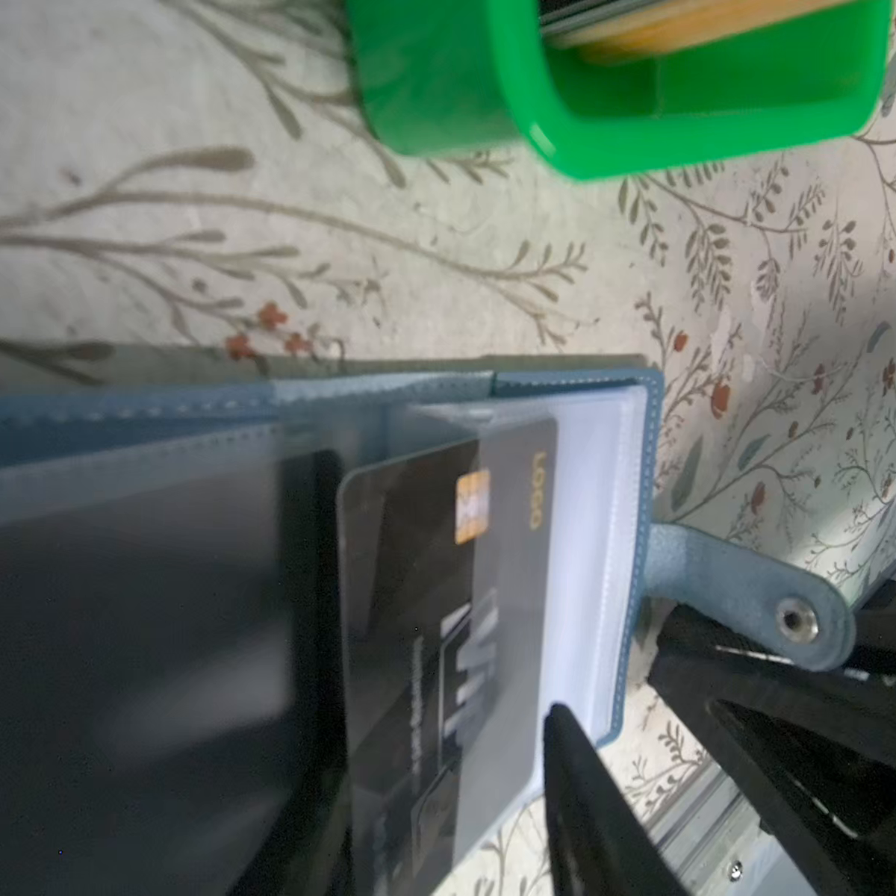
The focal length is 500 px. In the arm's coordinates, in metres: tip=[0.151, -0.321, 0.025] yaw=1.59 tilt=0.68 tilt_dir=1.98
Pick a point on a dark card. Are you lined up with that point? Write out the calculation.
Dark card: at (417, 622)
Spot straight below the gripper: (446, 738)
Error right in the picture: about -0.007 m
Error up in the picture: about 0.025 m
Picture right, in the arm's axes = (cos(yaw), sin(yaw)) = (cos(1.59), sin(1.59)) = (-0.019, 1.000)
Picture up, in the arm's axes = (-sin(yaw), cos(yaw)) = (-1.000, -0.019)
Move = error right * picture right + error up * picture up = -0.007 * (-0.019, 1.000) + 0.025 * (-1.000, -0.019) = (-0.025, -0.007) m
Target = tip + move = (0.151, -0.321) + (-0.025, -0.007) = (0.126, -0.328) m
Length of the move = sqrt((-0.025)^2 + (-0.007)^2) = 0.026 m
Lined up (within 0.02 m)? 0.026 >= 0.02, so no
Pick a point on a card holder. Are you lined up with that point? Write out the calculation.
Card holder: at (198, 404)
Spot straight below the gripper: (446, 738)
Error right in the picture: about -0.034 m
Error up in the picture: about 0.061 m
Picture right, in the arm's axes = (cos(yaw), sin(yaw)) = (cos(1.59), sin(1.59)) = (-0.019, 1.000)
Picture up, in the arm's axes = (-sin(yaw), cos(yaw)) = (-1.000, -0.019)
Move = error right * picture right + error up * picture up = -0.034 * (-0.019, 1.000) + 0.061 * (-1.000, -0.019) = (-0.060, -0.035) m
Target = tip + move = (0.151, -0.321) + (-0.060, -0.035) = (0.091, -0.356) m
Length of the move = sqrt((-0.060)^2 + (-0.035)^2) = 0.069 m
Lined up (within 0.02 m)? 0.069 >= 0.02, so no
